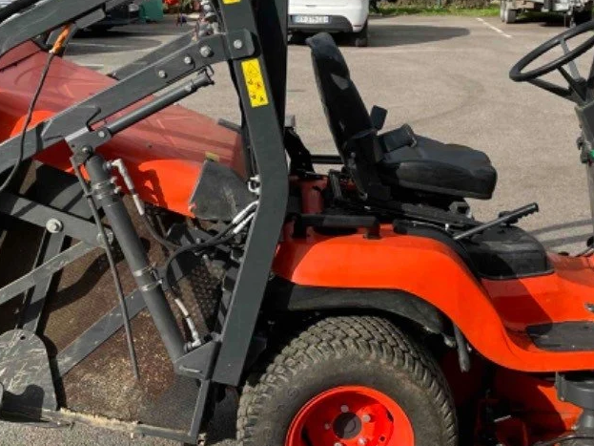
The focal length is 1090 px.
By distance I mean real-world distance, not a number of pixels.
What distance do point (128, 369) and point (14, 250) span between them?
0.52 m

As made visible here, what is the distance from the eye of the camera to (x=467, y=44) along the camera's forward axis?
1790cm

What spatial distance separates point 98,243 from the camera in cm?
344

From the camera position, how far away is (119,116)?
11.0 ft

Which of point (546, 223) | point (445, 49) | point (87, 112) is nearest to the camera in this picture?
point (87, 112)

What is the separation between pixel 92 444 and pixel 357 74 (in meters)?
10.1

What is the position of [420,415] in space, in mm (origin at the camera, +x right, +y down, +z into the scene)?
(384, 591, 3387)

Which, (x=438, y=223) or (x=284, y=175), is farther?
(x=438, y=223)

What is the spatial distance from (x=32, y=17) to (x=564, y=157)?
6.34m

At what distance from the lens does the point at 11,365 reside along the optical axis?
3.54 m

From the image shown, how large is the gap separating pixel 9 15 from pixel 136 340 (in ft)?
3.50

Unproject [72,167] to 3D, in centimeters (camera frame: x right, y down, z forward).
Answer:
(-67, -17, 334)

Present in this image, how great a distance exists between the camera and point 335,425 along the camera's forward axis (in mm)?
3544

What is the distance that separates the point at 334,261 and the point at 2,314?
1.07 m

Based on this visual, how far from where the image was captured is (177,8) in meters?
4.48

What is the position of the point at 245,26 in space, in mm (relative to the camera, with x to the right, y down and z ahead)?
(-148, -570, 3159)

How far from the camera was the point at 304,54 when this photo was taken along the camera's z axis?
16.0 meters

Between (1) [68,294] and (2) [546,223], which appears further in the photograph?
(2) [546,223]

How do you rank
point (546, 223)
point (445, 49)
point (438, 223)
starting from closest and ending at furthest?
point (438, 223) < point (546, 223) < point (445, 49)

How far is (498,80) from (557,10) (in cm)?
845

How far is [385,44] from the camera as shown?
18.0 metres

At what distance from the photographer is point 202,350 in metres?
3.36
